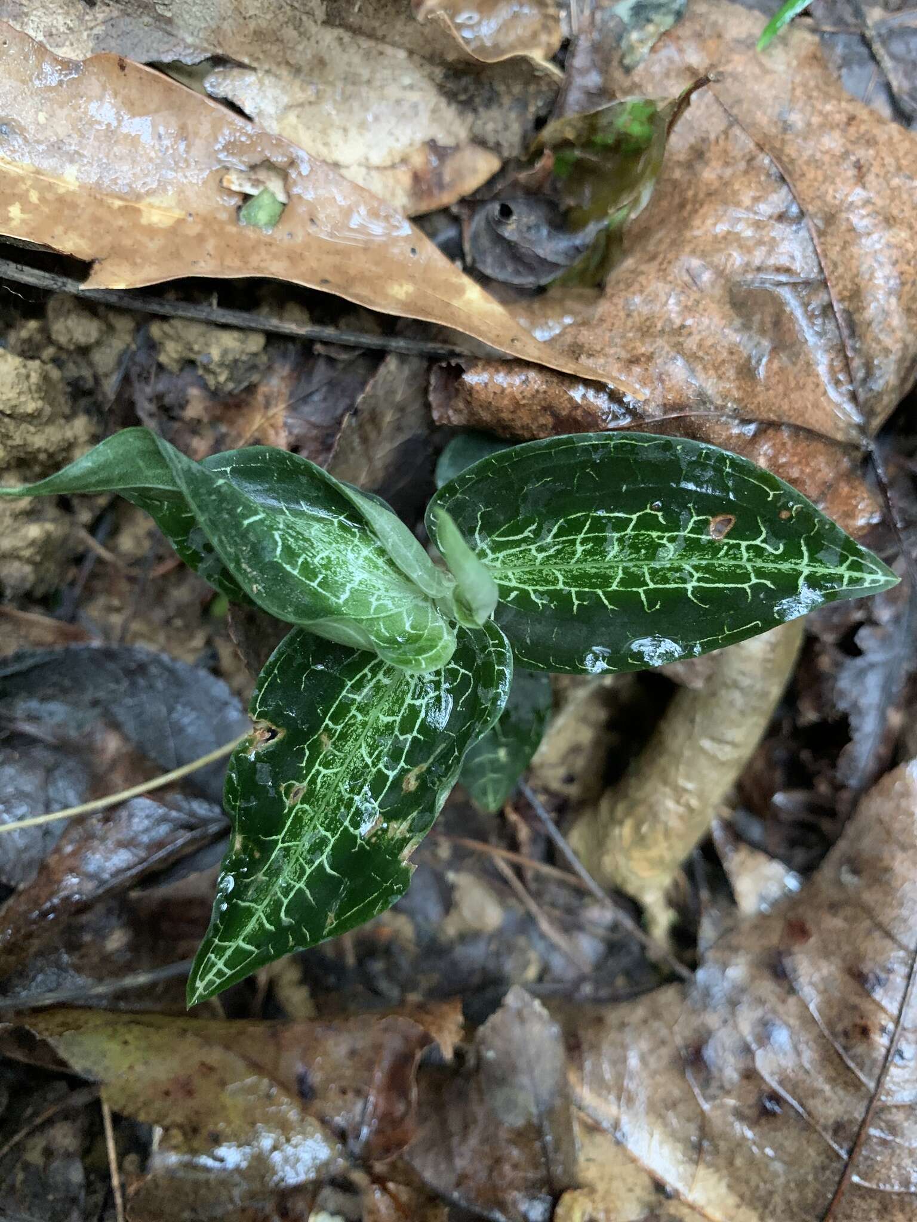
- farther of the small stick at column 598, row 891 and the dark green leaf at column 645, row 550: small stick
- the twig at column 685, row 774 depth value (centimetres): 11.6
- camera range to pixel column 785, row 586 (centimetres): 8.2
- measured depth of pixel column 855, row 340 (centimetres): 10.0
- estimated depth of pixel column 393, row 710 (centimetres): 8.7
